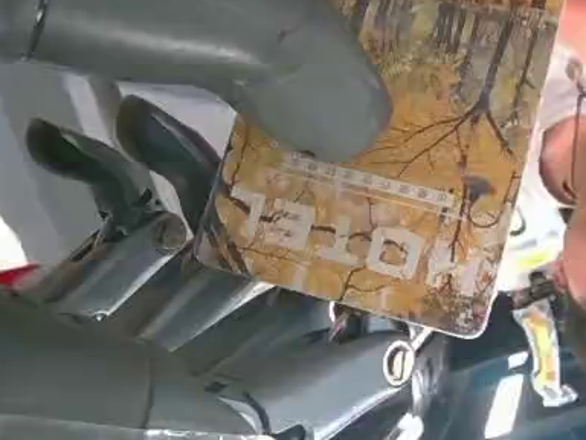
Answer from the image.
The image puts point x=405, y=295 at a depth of 118mm.
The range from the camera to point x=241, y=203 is 126mm.
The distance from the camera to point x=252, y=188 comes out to 125mm.
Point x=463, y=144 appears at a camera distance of 115mm.
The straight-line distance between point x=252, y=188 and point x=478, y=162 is 42mm.
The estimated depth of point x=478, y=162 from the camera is 115mm.
